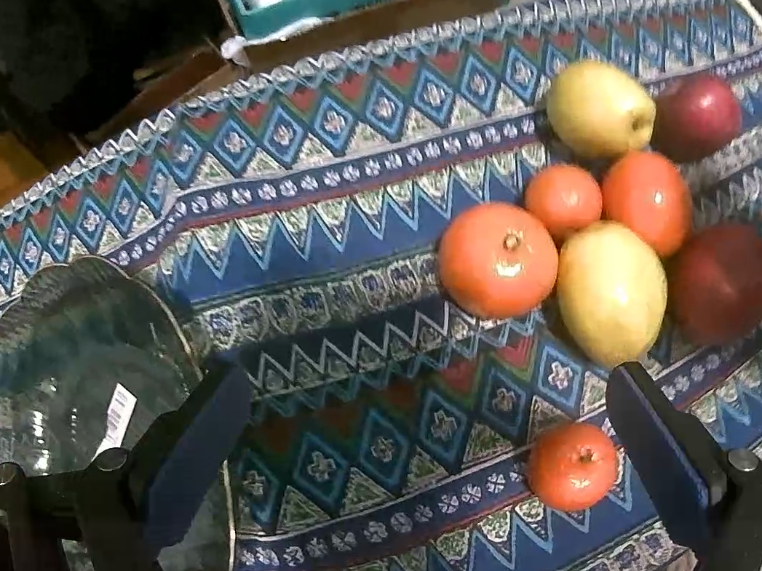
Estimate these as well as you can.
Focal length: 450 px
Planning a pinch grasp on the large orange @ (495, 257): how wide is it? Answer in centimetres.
Approximately 6.3cm.
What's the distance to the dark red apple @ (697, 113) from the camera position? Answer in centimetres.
It's 26.0cm away.
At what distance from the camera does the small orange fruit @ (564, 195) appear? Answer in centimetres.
Roughly 25.0cm from the viewpoint.
